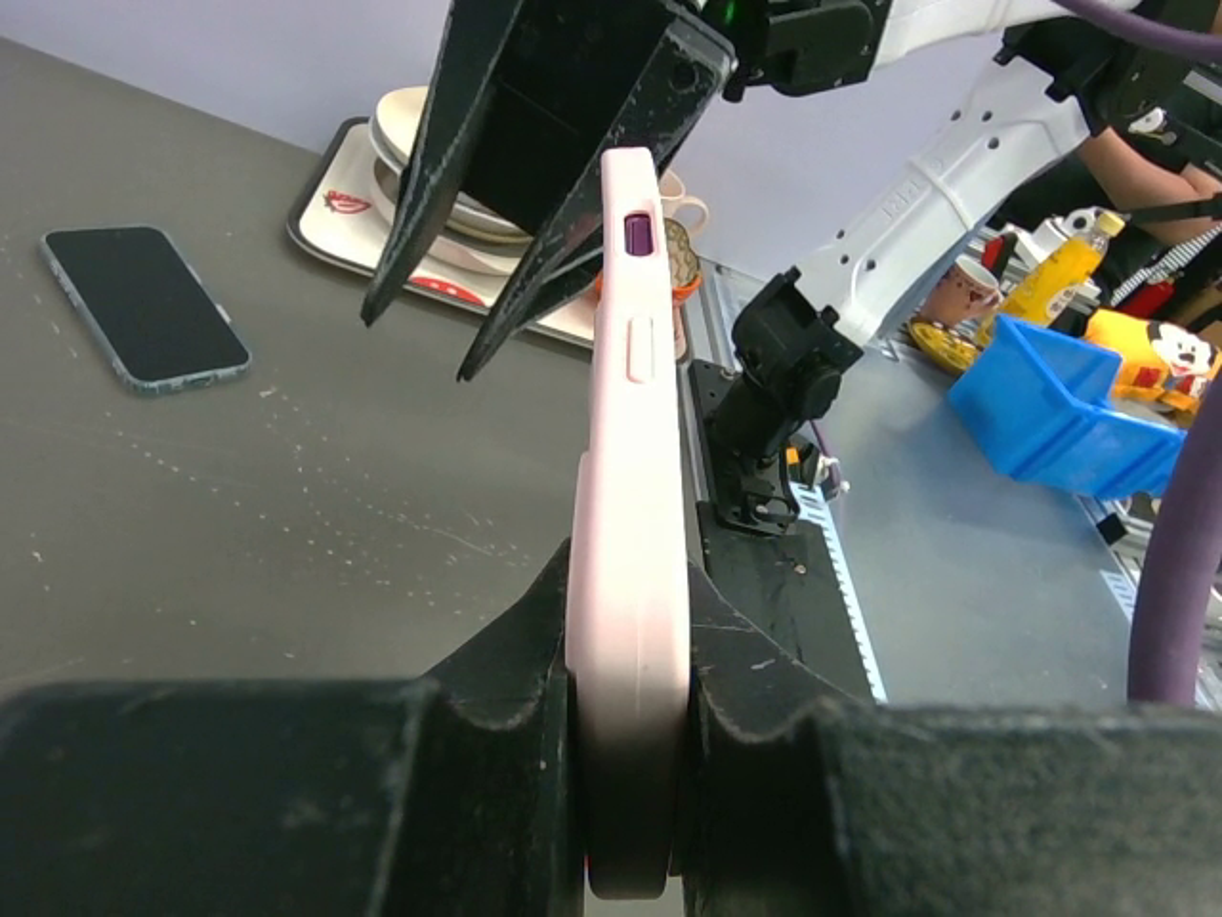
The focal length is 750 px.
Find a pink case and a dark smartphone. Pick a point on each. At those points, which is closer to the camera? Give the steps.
Pink case: at (631, 619), depth ≈ 7.8 cm
Dark smartphone: at (167, 339), depth ≈ 45.9 cm
Depths: 7.8 < 45.9
Closer to the camera: pink case
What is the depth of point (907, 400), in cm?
84.3
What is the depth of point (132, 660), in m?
0.337
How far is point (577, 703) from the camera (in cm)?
7.9
